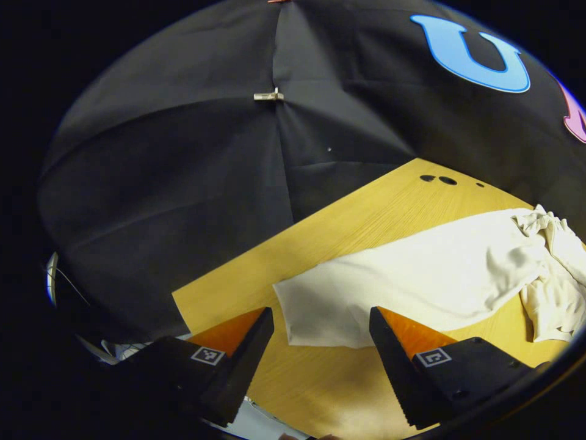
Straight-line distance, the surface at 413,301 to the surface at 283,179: 570 mm.
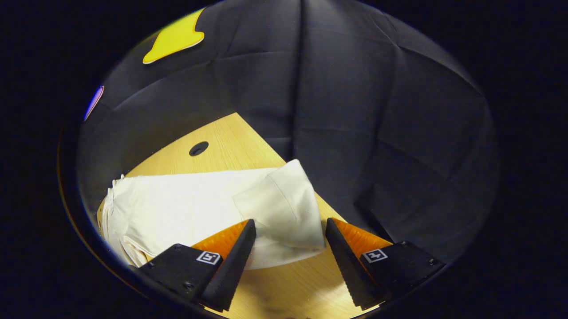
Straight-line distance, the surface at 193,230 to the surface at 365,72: 530 mm.
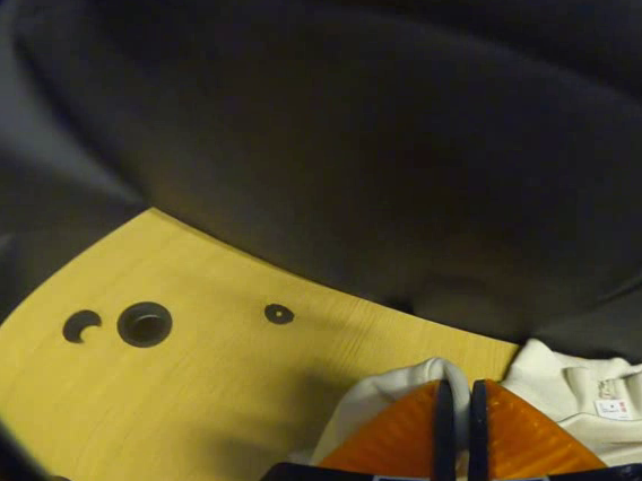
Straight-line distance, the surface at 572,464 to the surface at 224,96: 234 mm.
